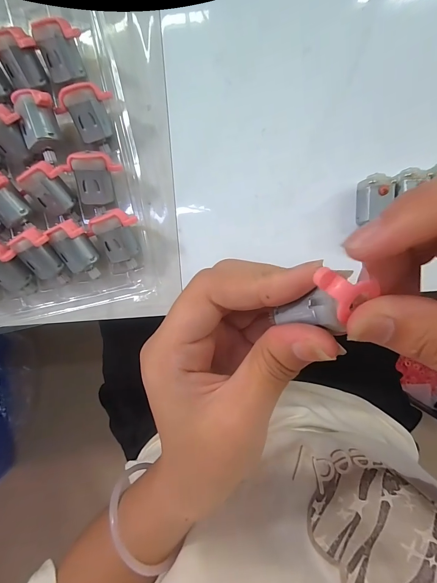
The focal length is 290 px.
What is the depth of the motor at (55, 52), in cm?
16.6
